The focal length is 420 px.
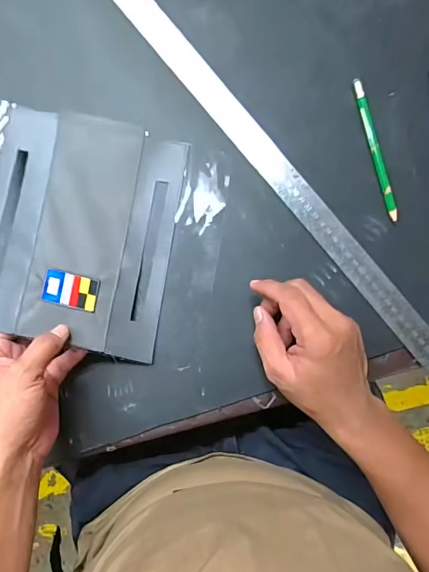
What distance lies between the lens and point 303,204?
1.416ft

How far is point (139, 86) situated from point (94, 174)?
0.319 ft

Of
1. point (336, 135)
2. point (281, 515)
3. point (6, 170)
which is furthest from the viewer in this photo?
point (336, 135)

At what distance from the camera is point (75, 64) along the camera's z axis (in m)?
0.440

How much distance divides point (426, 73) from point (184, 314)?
326mm

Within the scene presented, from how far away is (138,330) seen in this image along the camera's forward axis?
1.310 ft

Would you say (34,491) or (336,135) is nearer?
(34,491)

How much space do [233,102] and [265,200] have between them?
0.334 ft

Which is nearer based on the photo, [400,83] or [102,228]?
[102,228]

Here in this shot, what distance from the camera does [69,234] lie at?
1.305ft

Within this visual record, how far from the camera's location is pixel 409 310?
0.424 metres

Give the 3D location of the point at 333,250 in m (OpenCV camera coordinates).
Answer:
(0.112, -0.029, 0.427)

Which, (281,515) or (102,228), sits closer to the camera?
(281,515)

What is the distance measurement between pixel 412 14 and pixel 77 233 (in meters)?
0.380

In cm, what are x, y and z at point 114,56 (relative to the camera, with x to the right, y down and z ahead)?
(-10.2, -21.9, 44.5)

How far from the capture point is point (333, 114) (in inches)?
17.51

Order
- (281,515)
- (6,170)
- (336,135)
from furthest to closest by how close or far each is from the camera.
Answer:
(336,135) > (6,170) > (281,515)

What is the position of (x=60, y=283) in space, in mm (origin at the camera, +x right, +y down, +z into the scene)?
(-145, 1, 378)

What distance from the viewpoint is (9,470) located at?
294mm

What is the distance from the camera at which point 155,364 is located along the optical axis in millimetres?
401

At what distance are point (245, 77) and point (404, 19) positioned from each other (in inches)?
6.19

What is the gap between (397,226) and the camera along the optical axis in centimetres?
43.5

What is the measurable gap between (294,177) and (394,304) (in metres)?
0.156
